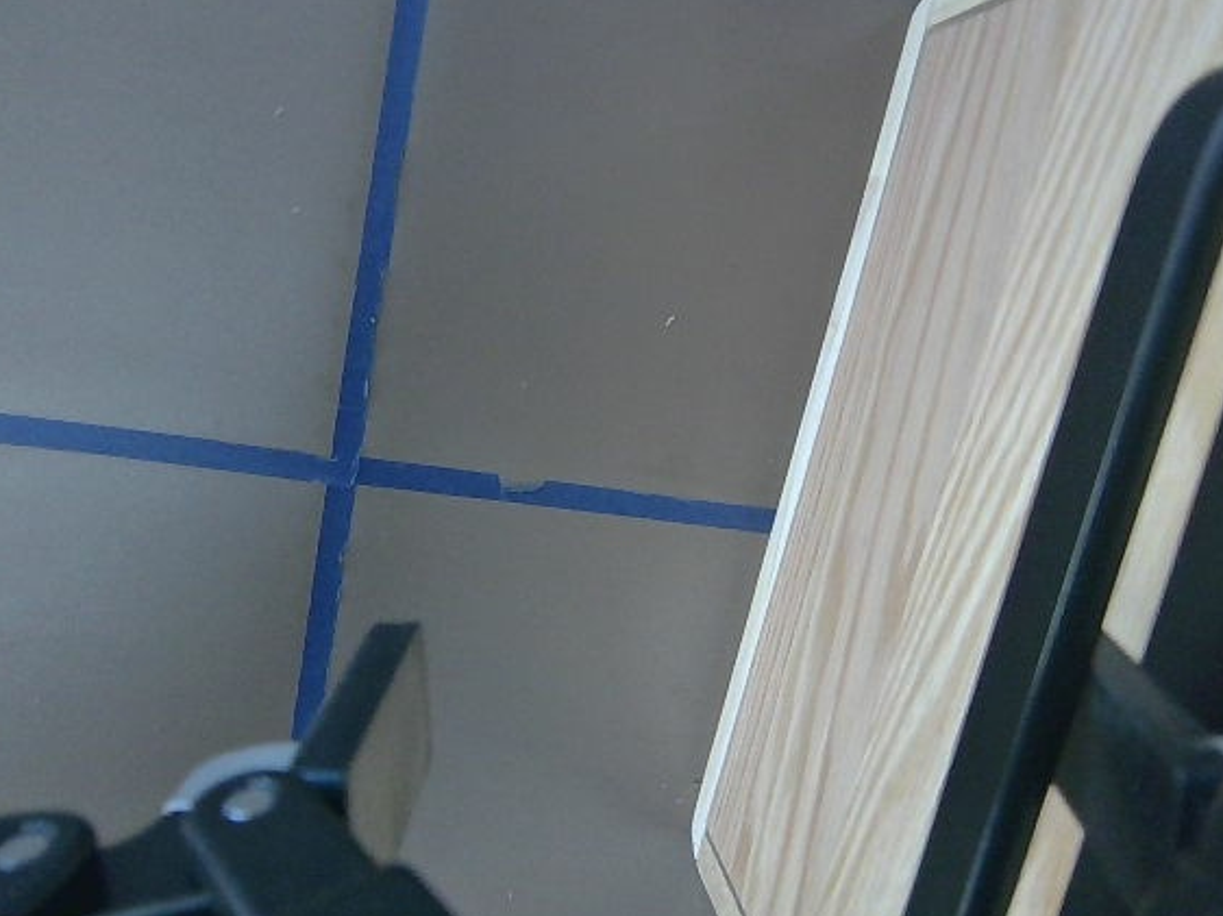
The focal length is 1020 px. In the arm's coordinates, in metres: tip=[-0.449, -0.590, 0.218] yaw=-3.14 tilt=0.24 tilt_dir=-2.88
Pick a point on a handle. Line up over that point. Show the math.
Handle: at (1117, 429)
Going straight down, the gripper lands at: (563, 426)
Gap right in the picture ≈ 0.036 m
Gap up in the picture ≈ 0.040 m
Picture right, in the arm's axes = (cos(yaw), sin(yaw)) = (cos(-3.14), sin(-3.14)) = (-1.000, -0.002)
Picture up, in the arm's axes = (-sin(yaw), cos(yaw)) = (0.002, -1.000)
Move = gap right × picture right + gap up × picture up = 0.036 × (-1.000, -0.002) + 0.040 × (0.002, -1.000) = (-0.036, -0.040) m
Goal = tip + move = (-0.449, -0.590) + (-0.036, -0.040) = (-0.485, -0.630) m
Length of the move = √((-0.036)² + (-0.040)²) = 0.054 m
Already lined up (within 0.02 m)? 0.054 ≥ 0.02, so no
